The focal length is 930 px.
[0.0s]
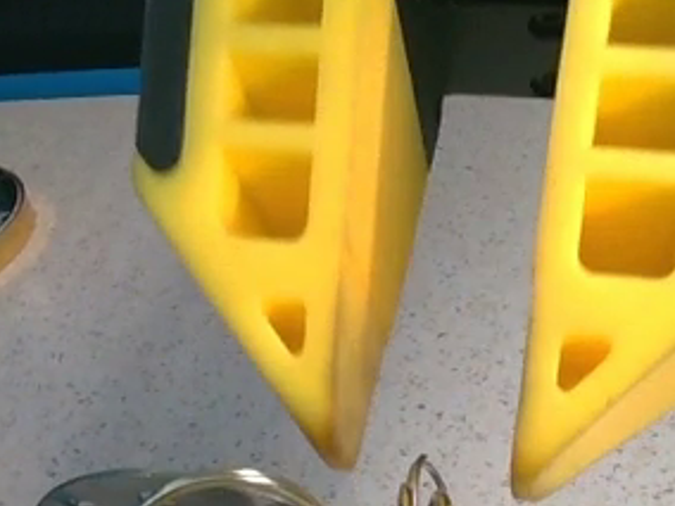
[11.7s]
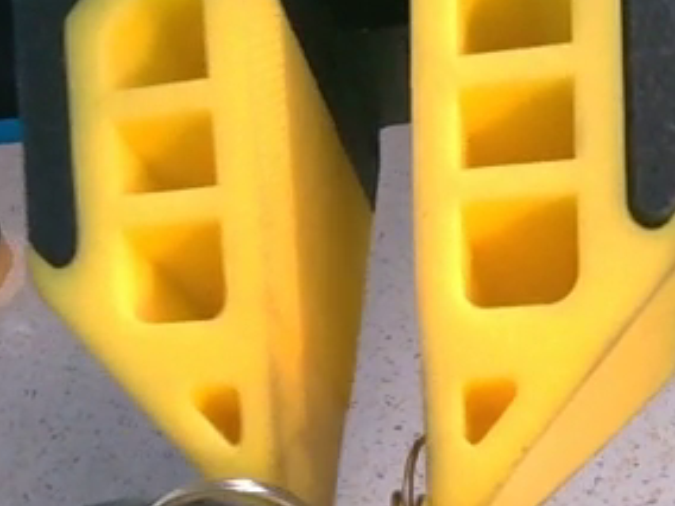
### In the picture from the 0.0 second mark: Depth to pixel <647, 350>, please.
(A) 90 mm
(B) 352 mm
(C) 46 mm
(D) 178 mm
A

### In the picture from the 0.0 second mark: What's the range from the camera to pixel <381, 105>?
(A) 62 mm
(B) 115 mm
B

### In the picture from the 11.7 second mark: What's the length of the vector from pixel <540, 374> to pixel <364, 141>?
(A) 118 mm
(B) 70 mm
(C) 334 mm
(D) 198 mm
B

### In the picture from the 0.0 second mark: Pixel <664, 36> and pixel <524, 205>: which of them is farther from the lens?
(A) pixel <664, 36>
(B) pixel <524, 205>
B

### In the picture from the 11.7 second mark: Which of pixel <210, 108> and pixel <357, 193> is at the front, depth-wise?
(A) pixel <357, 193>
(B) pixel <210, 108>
B

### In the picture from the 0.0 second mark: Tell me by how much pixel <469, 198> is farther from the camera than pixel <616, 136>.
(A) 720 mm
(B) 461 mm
B

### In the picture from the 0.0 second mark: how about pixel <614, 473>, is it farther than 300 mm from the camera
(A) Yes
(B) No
A

